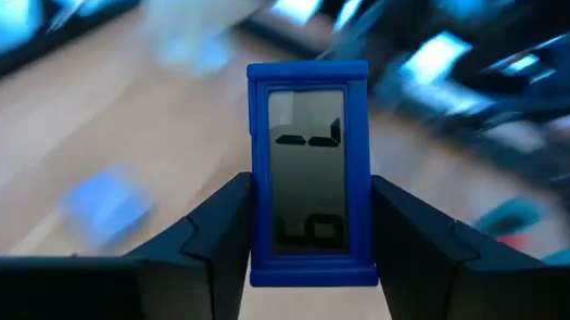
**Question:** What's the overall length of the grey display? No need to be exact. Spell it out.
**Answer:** Four centimetres

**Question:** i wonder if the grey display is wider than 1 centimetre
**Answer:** Yes

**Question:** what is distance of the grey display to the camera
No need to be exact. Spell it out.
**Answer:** Ten centimetres

